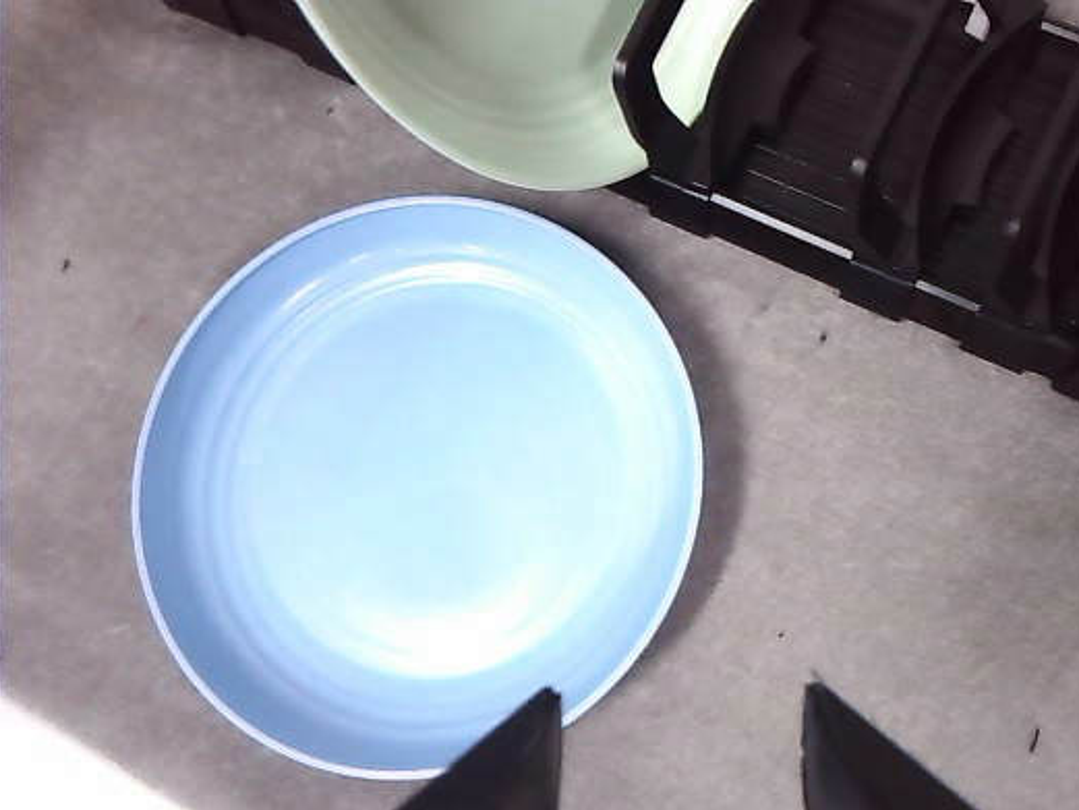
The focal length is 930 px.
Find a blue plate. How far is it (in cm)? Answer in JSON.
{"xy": [413, 477], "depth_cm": 34.2}
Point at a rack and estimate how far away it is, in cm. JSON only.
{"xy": [974, 187], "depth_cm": 32.3}
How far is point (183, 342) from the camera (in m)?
0.33
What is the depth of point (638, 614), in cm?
30.5
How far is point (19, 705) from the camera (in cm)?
34.9
